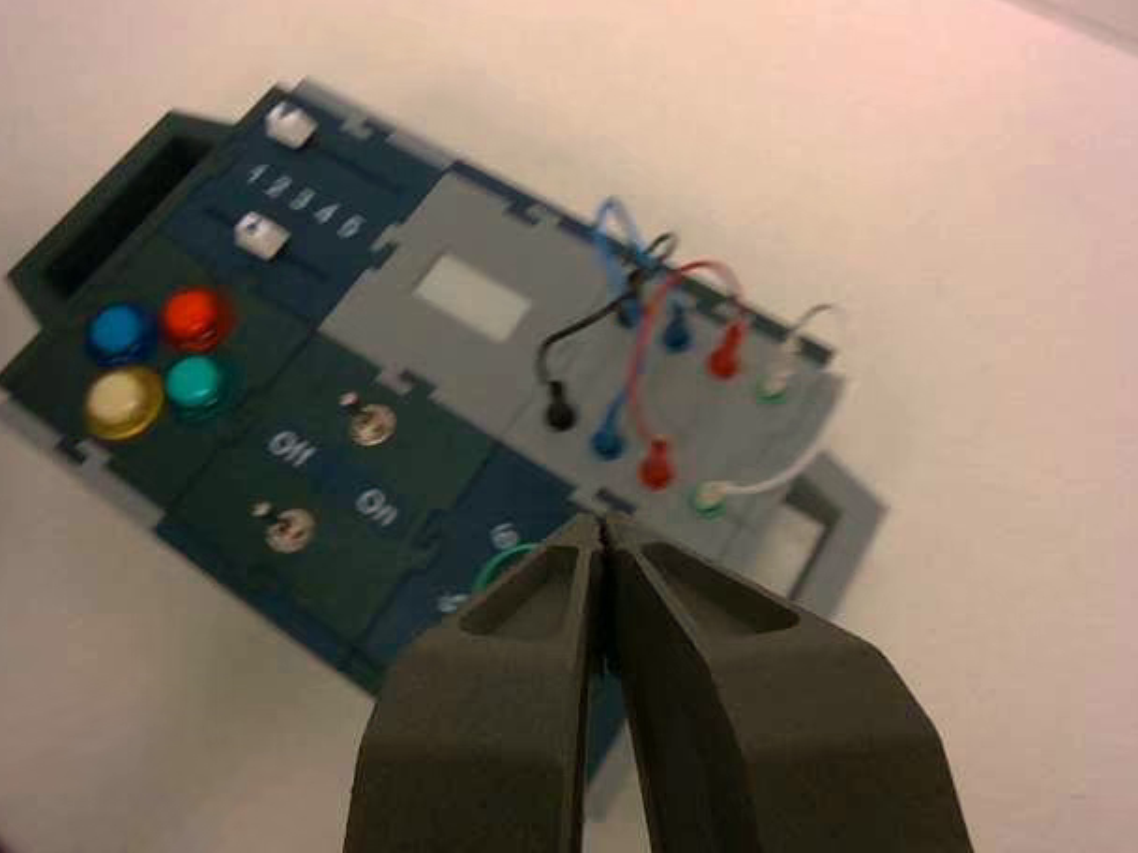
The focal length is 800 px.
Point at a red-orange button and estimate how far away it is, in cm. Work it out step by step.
Position in the image: (195, 318)
Edges: (196, 289), (196, 350)
Size in the image = 350 - 289 = 61 px
True size: about 2.7 cm
Depth = focal length * true size / size in the image = 800 * 2.7 / 61 = 35.4 cm
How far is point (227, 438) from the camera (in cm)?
33.5
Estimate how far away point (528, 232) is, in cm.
36.6
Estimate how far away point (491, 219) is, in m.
0.370
